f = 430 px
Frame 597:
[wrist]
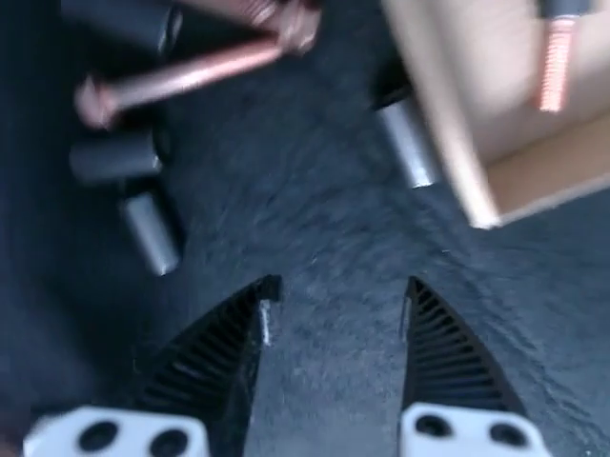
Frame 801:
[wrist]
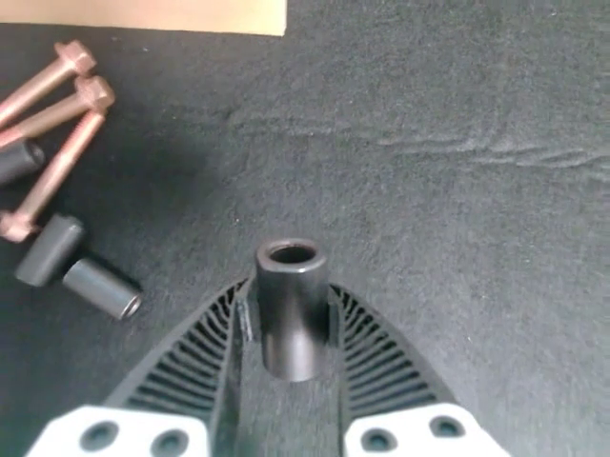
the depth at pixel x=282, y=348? The depth is 12.5 cm.
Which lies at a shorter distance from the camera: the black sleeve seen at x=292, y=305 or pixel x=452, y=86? The black sleeve seen at x=292, y=305 is closer.
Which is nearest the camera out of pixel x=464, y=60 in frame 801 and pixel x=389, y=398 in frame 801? It's pixel x=389, y=398 in frame 801.
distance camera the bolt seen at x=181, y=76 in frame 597 About 16.0 cm.
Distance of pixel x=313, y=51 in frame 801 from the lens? That's 23.7 cm.
